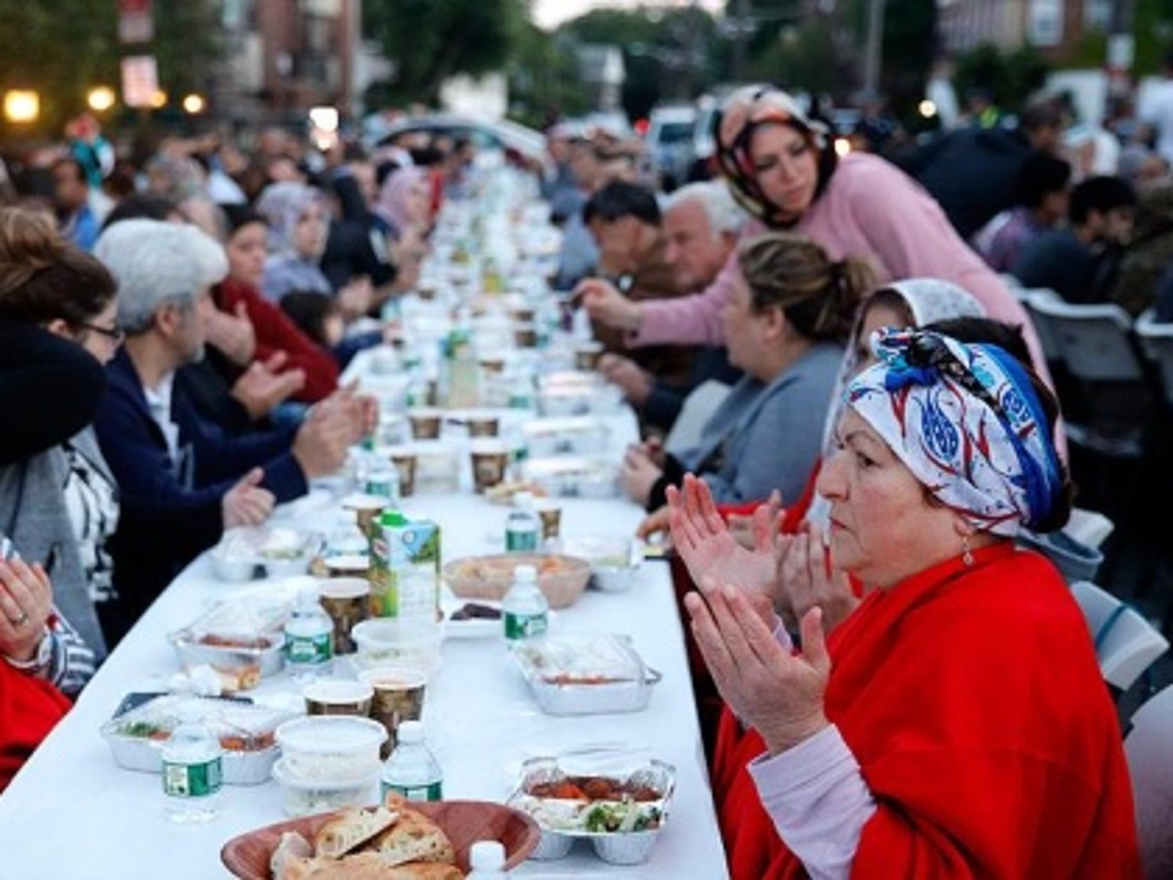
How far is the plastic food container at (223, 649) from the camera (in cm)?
349.0
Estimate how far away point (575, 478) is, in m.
5.355
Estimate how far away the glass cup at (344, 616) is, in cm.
356.1
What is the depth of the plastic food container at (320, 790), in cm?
270.5
